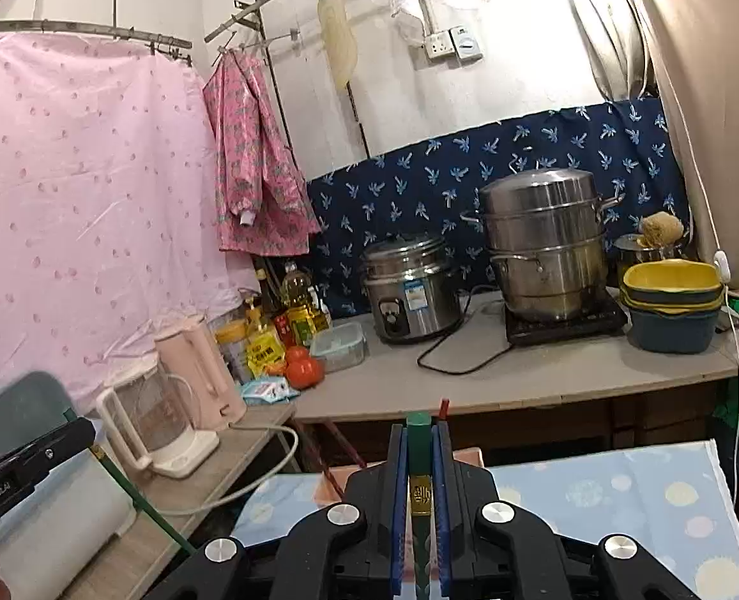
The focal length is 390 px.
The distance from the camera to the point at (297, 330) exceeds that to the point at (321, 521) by 111.3 cm.
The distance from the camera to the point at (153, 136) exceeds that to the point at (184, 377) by 25.2 cm.
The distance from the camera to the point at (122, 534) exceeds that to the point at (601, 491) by 9.7 cm.
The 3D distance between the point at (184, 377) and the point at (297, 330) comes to 45.5 cm.
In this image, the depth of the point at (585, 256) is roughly 74.7 cm.
